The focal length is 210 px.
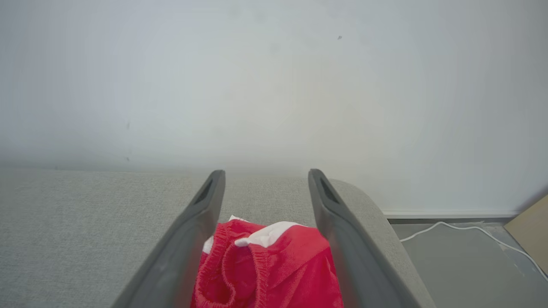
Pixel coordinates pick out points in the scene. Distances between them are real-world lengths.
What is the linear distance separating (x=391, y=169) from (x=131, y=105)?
0.634m

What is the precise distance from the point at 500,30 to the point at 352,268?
61.6cm

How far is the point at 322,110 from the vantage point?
0.428 meters

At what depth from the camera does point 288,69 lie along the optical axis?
387 mm

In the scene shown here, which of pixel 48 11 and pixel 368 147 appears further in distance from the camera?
pixel 368 147

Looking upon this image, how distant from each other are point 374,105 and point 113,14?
18.81 inches

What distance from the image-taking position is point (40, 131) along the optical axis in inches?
15.53

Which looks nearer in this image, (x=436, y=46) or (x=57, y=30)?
(x=57, y=30)

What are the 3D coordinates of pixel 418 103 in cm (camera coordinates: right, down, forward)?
(31.5, -10.9, 44.6)

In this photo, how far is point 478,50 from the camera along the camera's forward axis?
397mm

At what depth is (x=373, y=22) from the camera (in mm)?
351

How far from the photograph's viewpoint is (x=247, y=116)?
1.434ft

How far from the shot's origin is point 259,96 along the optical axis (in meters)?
0.413

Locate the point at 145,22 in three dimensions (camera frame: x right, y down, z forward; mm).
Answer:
(-193, -198, 306)

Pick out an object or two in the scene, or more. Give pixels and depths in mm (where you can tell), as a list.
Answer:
- brown board [532, 244]
- plain white wall [274, 85]: 402 mm
- thin white cable [471, 226]
- floor [462, 265]

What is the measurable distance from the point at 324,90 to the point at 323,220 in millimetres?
365

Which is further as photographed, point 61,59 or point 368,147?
point 368,147

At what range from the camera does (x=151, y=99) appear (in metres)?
0.392
